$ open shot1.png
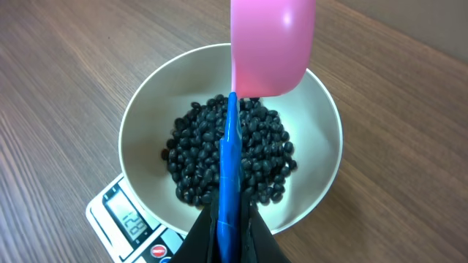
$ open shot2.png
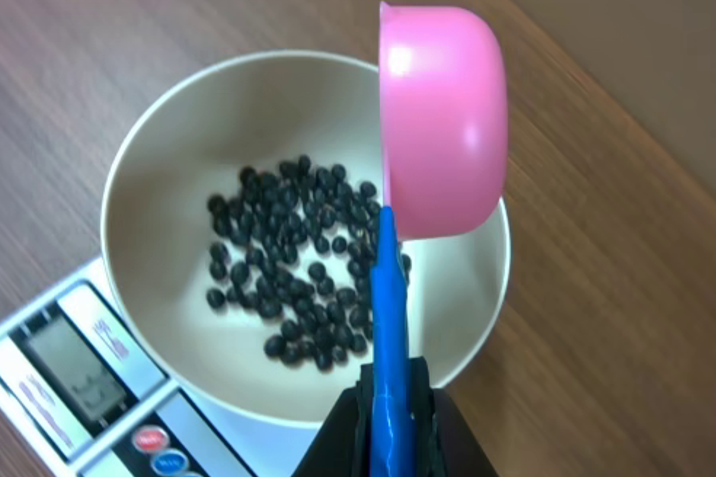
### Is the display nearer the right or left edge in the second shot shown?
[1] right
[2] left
2

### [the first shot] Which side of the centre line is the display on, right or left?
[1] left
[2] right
1

